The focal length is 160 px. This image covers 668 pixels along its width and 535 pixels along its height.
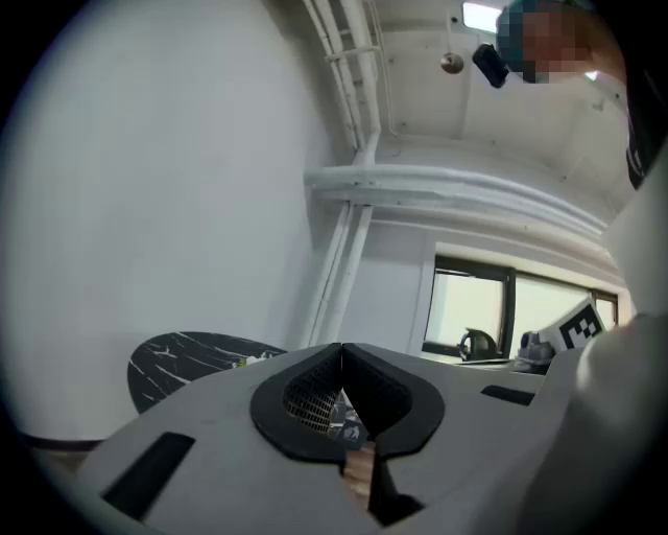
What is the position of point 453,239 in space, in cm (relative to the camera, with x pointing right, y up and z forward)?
(100.1, 23.0, 118.2)

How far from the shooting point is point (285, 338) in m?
1.308

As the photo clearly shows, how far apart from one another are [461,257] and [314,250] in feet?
4.736

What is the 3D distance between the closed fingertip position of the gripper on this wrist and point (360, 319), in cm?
116.4

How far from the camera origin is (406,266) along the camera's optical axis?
124.1 centimetres

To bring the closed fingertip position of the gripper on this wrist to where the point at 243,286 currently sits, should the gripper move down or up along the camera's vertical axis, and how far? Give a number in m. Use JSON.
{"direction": "down", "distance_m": 0.071}

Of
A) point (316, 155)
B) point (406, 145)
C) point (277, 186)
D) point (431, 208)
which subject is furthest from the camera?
point (406, 145)

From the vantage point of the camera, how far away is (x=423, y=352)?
1220mm

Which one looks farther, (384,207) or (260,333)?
(384,207)

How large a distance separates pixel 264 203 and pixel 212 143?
0.454m

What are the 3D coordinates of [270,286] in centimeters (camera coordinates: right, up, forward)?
(-48.0, -14.7, 108.3)

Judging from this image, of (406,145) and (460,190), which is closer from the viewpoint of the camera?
(460,190)

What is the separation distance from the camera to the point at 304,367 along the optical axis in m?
0.074

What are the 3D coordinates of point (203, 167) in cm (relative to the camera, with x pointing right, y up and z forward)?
(-60.9, 44.8, 51.8)

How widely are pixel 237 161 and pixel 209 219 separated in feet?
1.150

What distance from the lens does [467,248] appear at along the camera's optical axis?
1142 millimetres

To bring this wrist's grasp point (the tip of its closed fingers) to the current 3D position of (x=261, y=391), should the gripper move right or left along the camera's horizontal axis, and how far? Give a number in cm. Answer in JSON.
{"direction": "left", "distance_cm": 4.0}

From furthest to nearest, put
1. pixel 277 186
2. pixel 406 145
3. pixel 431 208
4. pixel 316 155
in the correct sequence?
pixel 406 145
pixel 316 155
pixel 431 208
pixel 277 186

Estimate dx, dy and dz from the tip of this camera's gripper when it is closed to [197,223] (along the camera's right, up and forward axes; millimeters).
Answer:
(-646, 252, 462)

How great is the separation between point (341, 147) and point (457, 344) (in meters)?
2.367

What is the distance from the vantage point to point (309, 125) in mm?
1091

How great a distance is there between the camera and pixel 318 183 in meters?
1.217

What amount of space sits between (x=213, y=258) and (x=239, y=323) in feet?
1.425

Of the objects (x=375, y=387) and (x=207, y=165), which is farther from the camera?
(x=207, y=165)

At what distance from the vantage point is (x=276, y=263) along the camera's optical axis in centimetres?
110.6

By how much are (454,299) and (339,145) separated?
2.024 m

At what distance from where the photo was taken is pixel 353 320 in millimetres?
1213
